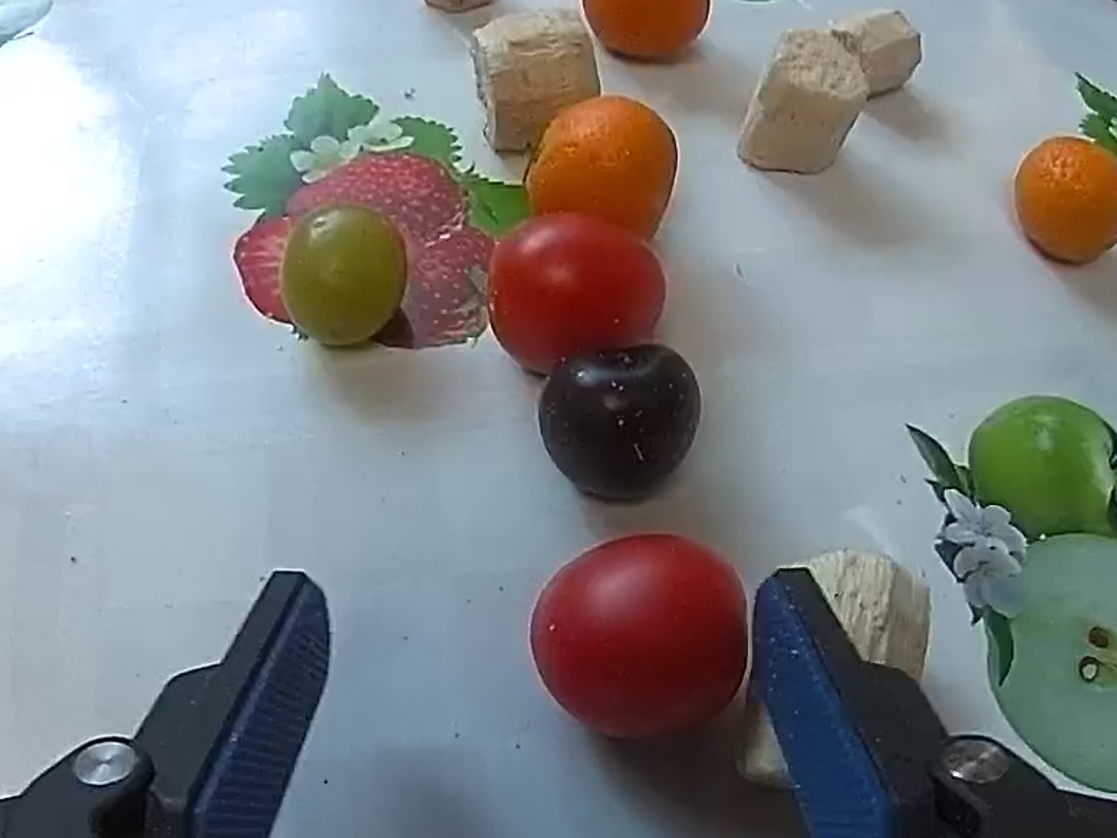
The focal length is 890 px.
From the image, the width of the green grape-like fruit at column 340, row 274 is estimated at 25 mm.
The real width of the dark plum at column 620, row 418 is roughly 28 mm.
Between the dark plum at column 620, row 418 and the red tomato at column 639, row 636, the nearer to the camera turns out to be the red tomato.
The z-distance from the camera to the green grape-like fruit at column 340, row 274 is 163 mm.
